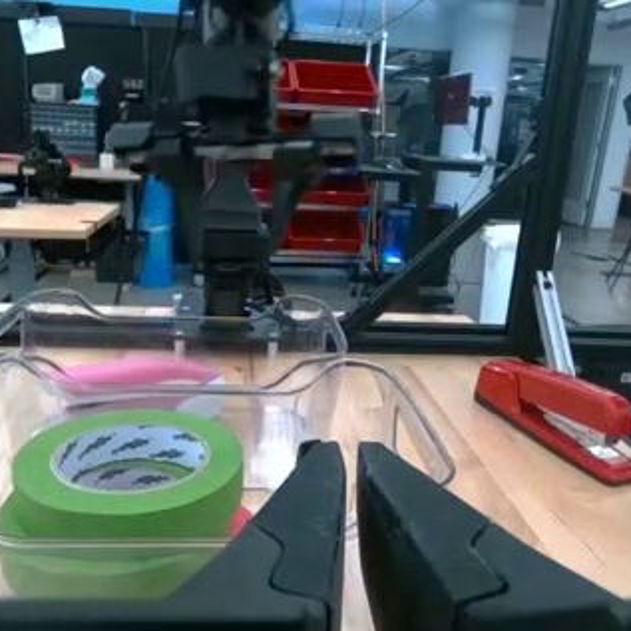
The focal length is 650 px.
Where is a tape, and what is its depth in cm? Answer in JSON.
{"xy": [132, 474], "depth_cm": 34.0}
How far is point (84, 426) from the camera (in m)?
0.377
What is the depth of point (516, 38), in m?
3.770
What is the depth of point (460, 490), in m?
0.483
